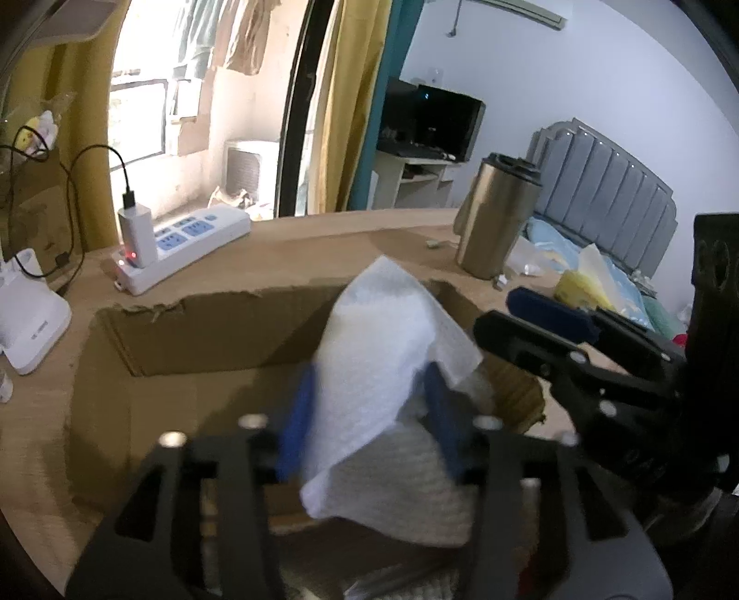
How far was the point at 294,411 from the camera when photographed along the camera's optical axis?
85 millimetres

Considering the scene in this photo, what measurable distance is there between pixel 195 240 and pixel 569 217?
7.484 ft

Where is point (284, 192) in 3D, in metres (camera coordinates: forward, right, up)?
(1.151, -0.368, 0.468)

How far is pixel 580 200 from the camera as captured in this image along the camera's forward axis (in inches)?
61.85

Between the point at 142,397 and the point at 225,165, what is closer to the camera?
the point at 142,397

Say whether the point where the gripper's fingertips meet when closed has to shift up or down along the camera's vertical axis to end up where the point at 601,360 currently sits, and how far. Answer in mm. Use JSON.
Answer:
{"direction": "down", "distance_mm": 49}

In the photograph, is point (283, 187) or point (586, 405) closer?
point (586, 405)

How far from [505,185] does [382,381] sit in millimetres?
293

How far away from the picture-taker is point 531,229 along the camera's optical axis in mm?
1445

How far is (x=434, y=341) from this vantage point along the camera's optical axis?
0.453 ft

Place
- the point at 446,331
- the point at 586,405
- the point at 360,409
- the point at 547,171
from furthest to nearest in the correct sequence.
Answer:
the point at 547,171 > the point at 446,331 > the point at 360,409 > the point at 586,405

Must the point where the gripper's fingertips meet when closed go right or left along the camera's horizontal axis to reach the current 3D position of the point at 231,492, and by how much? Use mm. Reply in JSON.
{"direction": "left", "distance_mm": 31}

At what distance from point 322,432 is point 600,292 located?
16.24 inches

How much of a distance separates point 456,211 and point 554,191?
66.15 inches

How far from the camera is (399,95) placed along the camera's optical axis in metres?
1.301

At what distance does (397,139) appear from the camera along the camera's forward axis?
1551 mm

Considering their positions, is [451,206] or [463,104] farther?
[451,206]

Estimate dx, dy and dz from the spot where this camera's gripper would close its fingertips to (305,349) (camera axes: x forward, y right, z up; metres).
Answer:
(0.071, -0.045, -0.002)

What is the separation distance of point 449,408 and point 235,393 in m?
0.153

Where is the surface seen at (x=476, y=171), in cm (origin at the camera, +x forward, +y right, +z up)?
(183.1, 80.2, 94.0)

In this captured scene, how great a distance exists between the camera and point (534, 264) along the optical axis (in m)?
0.394

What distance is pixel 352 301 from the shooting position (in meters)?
0.154

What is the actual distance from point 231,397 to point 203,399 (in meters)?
0.021

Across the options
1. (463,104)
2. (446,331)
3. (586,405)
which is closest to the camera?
(586,405)

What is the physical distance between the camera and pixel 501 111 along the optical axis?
151.6cm

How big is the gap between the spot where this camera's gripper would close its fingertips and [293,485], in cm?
8.7

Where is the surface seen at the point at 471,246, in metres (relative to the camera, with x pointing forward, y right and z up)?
(0.358, 0.140, 0.070)
